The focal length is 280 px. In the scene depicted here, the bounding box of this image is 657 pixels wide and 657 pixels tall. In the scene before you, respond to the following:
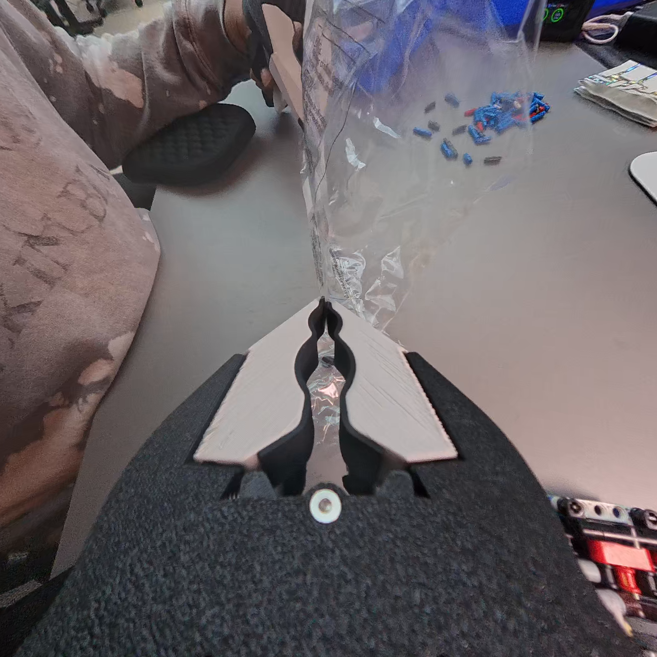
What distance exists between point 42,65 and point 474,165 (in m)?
0.441

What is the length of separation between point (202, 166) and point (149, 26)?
0.171 m

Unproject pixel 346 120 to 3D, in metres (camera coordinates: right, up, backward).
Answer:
(0.010, 0.115, -0.153)

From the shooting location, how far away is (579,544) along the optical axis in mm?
130

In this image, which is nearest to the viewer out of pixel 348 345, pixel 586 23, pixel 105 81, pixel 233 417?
pixel 233 417

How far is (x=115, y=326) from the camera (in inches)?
8.61

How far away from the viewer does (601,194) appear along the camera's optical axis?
256mm

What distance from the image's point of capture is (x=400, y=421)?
0.237 ft

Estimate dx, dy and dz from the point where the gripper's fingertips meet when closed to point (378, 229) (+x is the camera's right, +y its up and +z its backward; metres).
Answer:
(0.041, 0.066, -0.071)

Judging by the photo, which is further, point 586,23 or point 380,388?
point 586,23

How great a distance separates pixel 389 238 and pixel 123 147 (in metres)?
0.368

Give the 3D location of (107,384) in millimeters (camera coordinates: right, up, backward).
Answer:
(-169, -43, -211)

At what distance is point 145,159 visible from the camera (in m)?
0.329

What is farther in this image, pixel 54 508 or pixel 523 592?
pixel 54 508

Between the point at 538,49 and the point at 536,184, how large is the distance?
0.961ft

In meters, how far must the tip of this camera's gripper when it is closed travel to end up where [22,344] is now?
0.192

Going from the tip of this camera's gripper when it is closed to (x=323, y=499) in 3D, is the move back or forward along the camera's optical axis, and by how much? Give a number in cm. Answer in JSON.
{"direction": "back", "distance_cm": 9.9}

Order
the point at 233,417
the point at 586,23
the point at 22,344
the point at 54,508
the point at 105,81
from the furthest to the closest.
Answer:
1. the point at 586,23
2. the point at 105,81
3. the point at 54,508
4. the point at 22,344
5. the point at 233,417

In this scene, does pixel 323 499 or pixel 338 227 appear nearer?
pixel 323 499

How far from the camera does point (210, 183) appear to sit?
1.058 ft

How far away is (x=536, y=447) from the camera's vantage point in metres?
0.168

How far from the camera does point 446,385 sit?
8.4 centimetres

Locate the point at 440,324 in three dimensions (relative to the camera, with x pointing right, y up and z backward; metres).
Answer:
(0.086, 0.003, -0.212)

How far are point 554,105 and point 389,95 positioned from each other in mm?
267

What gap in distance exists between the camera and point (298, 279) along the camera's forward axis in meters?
0.247

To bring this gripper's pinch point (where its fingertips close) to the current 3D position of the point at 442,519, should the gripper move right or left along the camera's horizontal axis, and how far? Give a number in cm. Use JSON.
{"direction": "right", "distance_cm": 2.1}

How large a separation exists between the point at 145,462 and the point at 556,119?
47.5 cm
